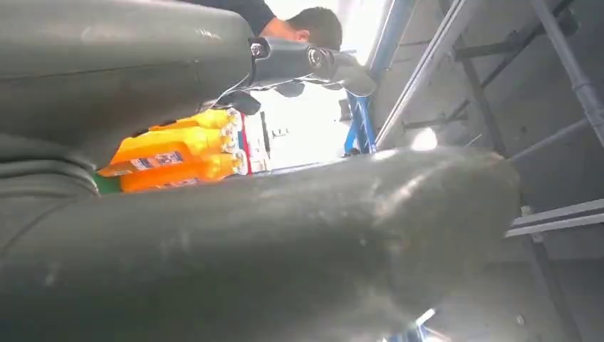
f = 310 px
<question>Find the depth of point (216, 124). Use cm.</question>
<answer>54.4 cm</answer>
